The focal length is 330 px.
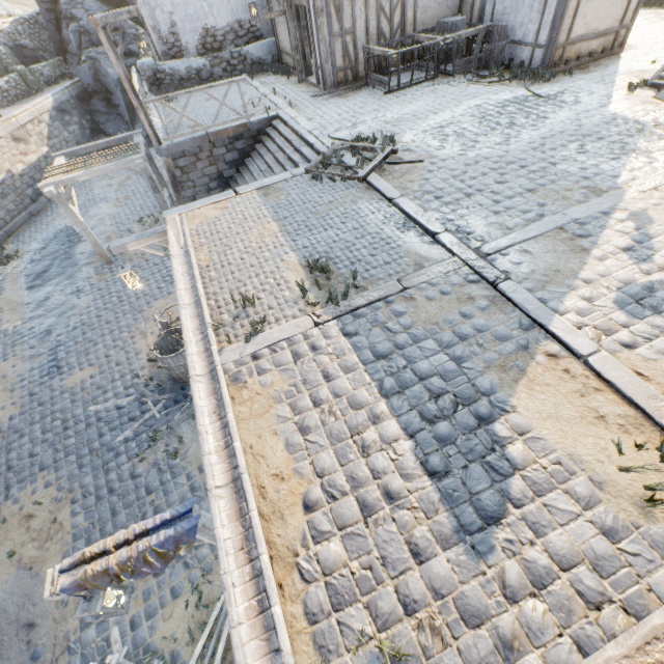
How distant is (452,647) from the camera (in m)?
2.44

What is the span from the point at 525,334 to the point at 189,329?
4.56 m

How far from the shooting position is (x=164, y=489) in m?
6.77

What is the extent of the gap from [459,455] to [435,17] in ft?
48.1

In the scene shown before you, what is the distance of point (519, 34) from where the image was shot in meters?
10.1

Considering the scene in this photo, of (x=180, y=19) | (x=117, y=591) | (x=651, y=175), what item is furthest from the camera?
(x=180, y=19)

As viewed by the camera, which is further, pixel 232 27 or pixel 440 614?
pixel 232 27

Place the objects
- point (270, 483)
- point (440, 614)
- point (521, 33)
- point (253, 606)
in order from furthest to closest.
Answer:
point (521, 33), point (270, 483), point (253, 606), point (440, 614)

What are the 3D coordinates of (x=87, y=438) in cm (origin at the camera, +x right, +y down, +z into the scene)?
(-572, 249, 778)

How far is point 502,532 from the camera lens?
285 centimetres

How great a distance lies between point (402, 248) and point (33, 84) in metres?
26.1

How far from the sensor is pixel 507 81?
10.0 meters

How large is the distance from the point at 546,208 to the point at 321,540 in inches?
242

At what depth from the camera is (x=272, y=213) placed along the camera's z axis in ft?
22.6

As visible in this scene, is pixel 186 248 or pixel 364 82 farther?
pixel 364 82

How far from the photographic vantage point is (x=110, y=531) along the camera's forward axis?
6.39 meters

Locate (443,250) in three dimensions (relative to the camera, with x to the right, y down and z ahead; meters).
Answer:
(1.81, -1.33, 5.40)

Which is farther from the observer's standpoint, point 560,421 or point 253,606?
point 560,421

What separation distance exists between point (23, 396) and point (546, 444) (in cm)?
1177

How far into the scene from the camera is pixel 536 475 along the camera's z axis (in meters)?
3.09

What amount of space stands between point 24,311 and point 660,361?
52.6 ft

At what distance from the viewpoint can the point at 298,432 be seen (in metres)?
3.68

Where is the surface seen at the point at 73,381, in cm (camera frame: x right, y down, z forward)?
(-700, 133, 898)
